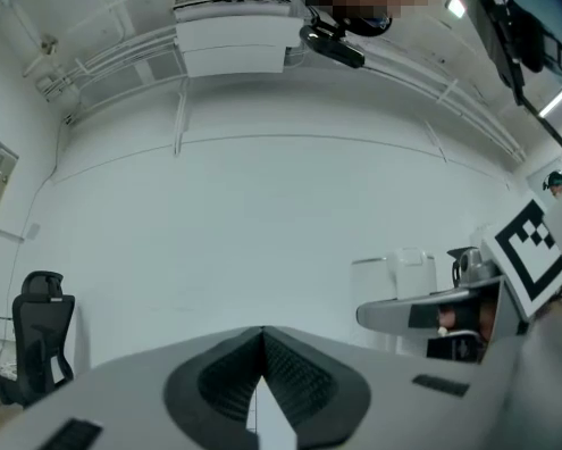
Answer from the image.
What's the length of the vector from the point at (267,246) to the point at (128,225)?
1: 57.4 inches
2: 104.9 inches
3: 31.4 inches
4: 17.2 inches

3

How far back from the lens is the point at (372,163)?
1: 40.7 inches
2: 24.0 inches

1

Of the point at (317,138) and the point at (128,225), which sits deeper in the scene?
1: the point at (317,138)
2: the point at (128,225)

1

